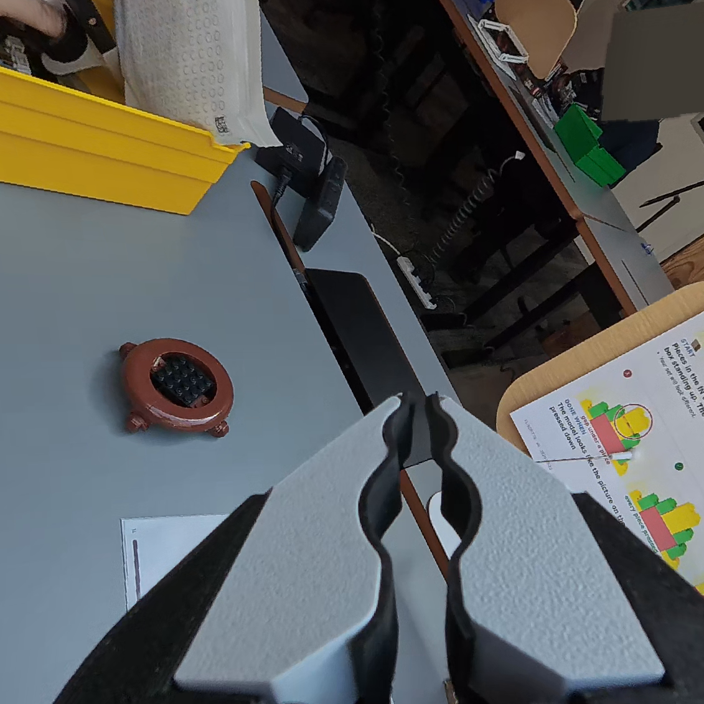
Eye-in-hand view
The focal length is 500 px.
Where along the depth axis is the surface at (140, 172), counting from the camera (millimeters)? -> 476 mm
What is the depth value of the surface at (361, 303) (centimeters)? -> 63.8 cm
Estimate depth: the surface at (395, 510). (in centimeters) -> 10.6 cm
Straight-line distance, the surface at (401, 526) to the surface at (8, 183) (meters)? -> 0.419 m
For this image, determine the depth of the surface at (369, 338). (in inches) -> 24.1 in
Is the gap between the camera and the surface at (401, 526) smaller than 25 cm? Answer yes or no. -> no
